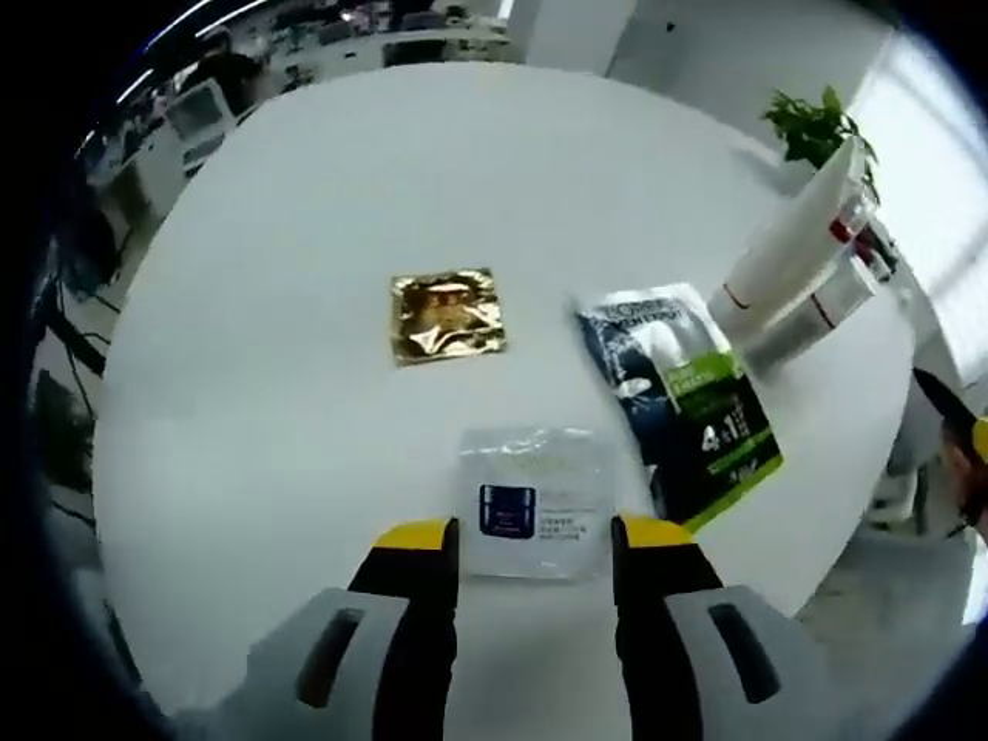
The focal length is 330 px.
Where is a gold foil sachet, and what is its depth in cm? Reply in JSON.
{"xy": [443, 312], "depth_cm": 18.4}
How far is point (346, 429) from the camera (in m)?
0.145
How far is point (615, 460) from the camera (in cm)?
16.3
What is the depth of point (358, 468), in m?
0.139
